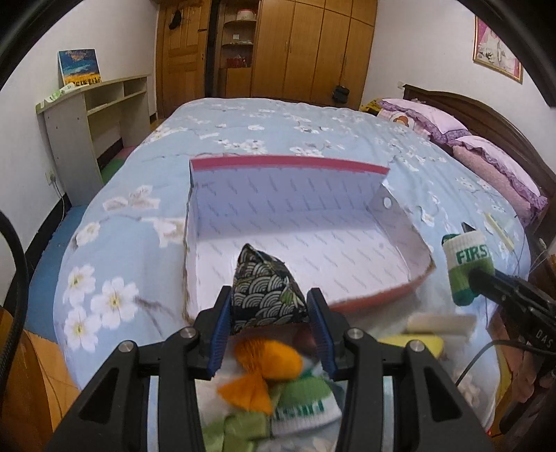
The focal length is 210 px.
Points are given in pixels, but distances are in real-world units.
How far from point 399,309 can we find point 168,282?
0.925 feet

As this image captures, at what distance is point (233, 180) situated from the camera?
0.25 meters

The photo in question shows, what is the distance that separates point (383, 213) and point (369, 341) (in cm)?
28.4

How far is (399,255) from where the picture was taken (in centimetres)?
27.5

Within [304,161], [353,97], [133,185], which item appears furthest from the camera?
[353,97]

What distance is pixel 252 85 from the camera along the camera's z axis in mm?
2291

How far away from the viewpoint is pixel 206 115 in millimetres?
733

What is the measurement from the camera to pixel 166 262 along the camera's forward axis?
0.747 feet

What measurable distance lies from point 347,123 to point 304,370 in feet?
3.59

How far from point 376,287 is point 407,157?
2.358ft

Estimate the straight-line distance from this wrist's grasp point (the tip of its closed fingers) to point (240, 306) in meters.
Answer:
0.03

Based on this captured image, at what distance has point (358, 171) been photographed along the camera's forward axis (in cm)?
26.7

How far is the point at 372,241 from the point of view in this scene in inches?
11.42

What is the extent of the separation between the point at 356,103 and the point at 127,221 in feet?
11.19

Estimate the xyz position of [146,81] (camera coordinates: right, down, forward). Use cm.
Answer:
(-116.1, -146.9, 135.8)

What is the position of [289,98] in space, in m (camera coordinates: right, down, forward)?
(0.278, -1.907, 2.476)

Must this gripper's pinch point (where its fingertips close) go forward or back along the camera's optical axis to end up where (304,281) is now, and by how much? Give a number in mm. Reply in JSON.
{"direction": "forward", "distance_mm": 107}

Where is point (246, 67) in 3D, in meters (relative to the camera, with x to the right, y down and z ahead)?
(-0.304, -2.298, 2.196)

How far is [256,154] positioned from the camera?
0.750 ft

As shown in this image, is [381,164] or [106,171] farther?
[106,171]

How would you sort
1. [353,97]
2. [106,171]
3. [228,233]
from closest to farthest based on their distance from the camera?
[228,233] → [106,171] → [353,97]

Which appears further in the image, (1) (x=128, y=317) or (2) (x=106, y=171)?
(2) (x=106, y=171)

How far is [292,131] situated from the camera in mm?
625

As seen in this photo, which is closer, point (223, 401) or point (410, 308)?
point (223, 401)

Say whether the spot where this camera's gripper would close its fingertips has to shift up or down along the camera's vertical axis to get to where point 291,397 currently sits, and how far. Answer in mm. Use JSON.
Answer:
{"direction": "down", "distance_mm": 96}

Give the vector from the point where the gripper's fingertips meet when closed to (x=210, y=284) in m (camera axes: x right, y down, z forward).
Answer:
(-0.063, 0.016, 0.090)

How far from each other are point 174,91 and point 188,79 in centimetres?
30.9
